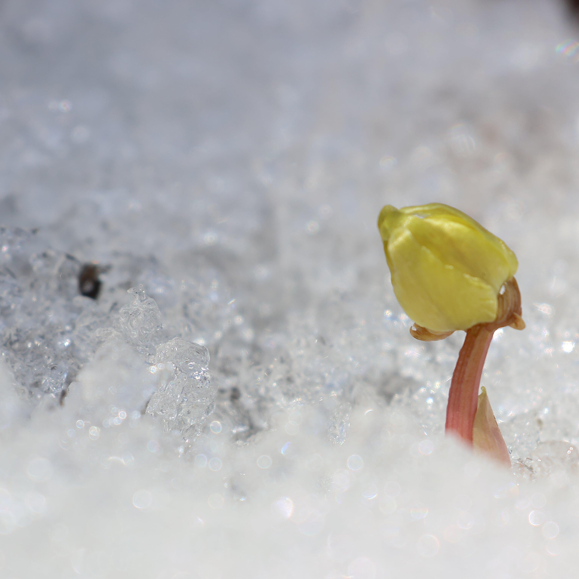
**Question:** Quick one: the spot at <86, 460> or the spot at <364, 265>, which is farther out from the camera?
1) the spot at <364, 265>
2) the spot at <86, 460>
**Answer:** 1)

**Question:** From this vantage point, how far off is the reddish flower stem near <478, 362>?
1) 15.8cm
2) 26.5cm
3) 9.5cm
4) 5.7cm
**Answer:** 3)

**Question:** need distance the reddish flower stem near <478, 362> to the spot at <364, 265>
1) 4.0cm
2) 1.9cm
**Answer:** 1)

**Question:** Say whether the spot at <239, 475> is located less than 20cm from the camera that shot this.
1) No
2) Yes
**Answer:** 2)

